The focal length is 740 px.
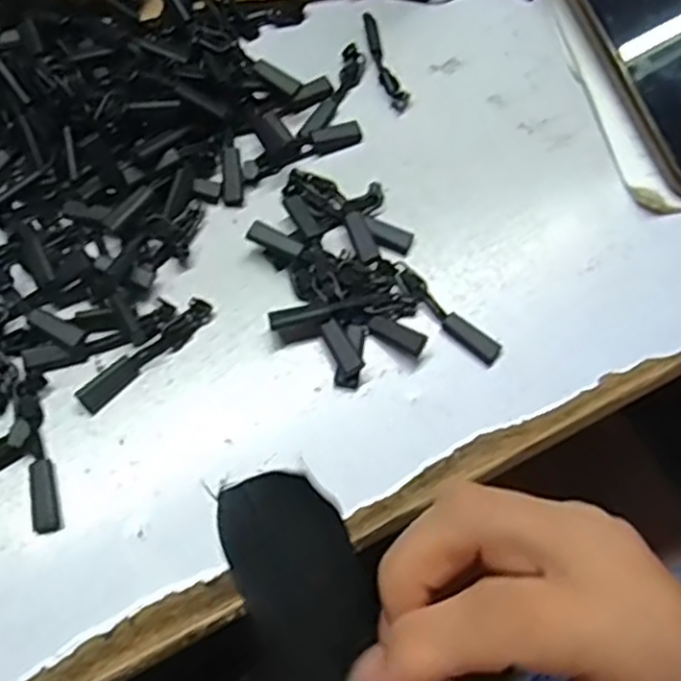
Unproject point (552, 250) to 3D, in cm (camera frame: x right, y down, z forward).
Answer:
(8.8, -3.8, 30.6)

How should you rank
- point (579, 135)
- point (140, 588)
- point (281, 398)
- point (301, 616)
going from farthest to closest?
1. point (579, 135)
2. point (281, 398)
3. point (140, 588)
4. point (301, 616)

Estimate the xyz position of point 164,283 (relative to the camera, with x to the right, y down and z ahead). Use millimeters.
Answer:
(-71, -23, 300)

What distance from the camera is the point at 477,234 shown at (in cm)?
30.9

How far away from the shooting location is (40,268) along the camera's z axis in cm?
28.6

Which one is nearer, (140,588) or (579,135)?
(140,588)

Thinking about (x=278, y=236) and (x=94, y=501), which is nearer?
(x=94, y=501)

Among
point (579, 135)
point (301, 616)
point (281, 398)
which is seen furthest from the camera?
point (579, 135)

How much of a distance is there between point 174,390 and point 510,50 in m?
0.225

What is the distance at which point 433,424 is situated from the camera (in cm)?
27.9

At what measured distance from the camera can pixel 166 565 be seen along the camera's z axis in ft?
0.849

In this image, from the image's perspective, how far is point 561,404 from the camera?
283mm

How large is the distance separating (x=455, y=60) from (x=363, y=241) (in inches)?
4.55

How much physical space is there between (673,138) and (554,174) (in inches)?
2.05

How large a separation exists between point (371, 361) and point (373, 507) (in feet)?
0.179

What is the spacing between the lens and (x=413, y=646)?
181 mm

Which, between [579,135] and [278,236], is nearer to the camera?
[278,236]

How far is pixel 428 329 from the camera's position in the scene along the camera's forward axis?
0.966 feet

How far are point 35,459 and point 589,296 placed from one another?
21.9cm

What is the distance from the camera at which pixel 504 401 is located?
28.2 cm

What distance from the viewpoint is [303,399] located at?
0.925ft

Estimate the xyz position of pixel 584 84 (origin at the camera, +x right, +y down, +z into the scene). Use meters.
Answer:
(0.114, -0.120, 0.338)

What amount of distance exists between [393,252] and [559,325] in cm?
7.2
